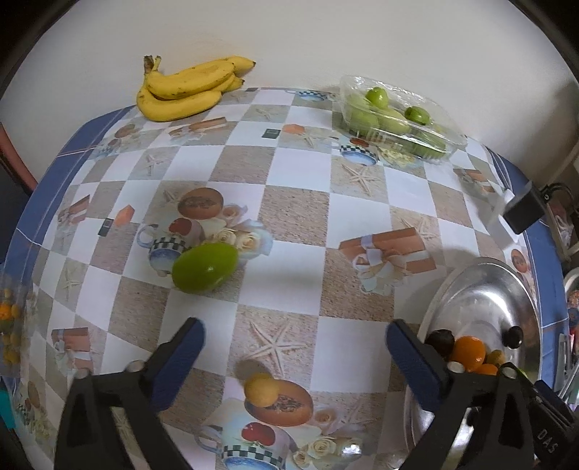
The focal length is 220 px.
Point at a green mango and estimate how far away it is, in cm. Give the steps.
Position in the image: (205, 266)
Edge pixels: (196, 246), (214, 288)
Size in the image = √((214 - 196)² + (288 - 246)²) = 46 px
Real size ≈ 3.4 cm
Distance from the camera = focal length · real size / size in the image = 220 · 3.4 / 46 = 16.3 cm
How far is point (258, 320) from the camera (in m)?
0.17
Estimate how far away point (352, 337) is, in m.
0.16
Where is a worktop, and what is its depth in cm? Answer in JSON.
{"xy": [300, 203], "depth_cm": 21.1}
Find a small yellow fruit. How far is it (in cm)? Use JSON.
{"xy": [261, 389], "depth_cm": 12.9}
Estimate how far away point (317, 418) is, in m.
0.14
